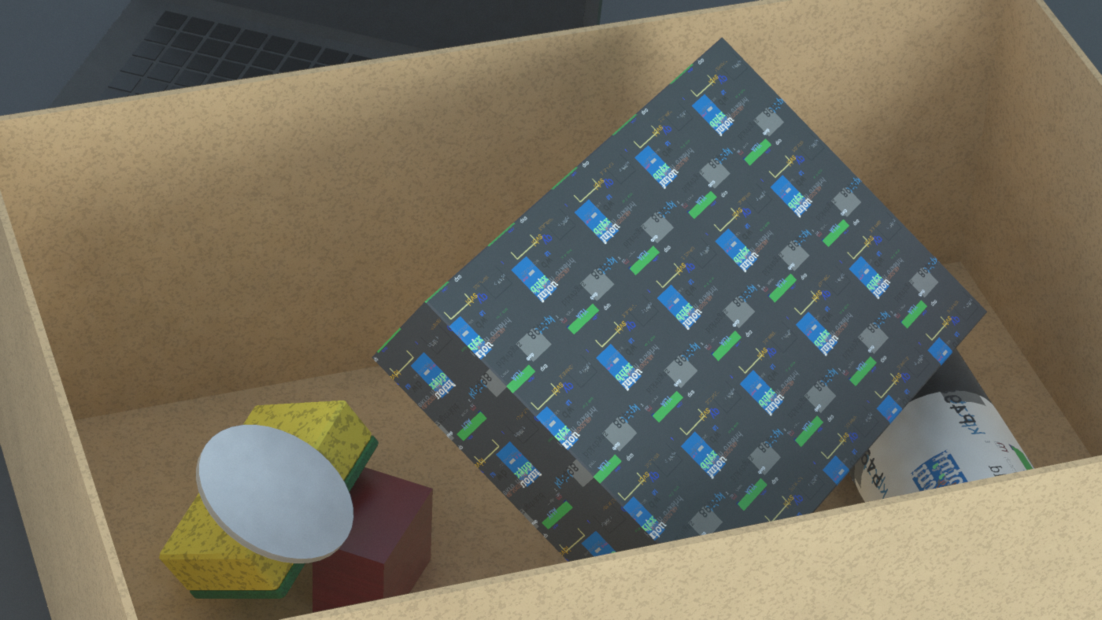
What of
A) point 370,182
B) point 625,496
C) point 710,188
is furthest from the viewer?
point 370,182

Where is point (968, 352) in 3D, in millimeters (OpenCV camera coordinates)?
(249, 25, 1881)

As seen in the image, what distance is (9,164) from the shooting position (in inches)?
65.78

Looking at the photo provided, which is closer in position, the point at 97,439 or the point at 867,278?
the point at 867,278

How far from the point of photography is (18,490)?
173.2cm

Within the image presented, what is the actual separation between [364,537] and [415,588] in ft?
0.204

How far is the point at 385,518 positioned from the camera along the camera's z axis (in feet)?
5.482

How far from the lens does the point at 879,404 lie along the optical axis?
63.68 inches

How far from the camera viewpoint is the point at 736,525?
1525 millimetres

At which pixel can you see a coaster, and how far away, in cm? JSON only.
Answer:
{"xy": [274, 494], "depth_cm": 161.2}

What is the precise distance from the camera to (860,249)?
1.669m

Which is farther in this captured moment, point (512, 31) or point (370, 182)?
point (512, 31)

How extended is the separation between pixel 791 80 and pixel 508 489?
38.7 cm

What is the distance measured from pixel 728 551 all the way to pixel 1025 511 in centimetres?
15.2

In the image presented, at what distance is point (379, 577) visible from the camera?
1652 mm

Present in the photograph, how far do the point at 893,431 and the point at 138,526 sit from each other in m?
0.416

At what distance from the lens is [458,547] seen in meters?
1.733

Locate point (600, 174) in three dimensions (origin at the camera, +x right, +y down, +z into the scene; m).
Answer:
(0.025, -0.069, 1.599)

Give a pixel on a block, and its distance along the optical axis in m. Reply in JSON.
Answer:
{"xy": [378, 544], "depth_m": 1.656}
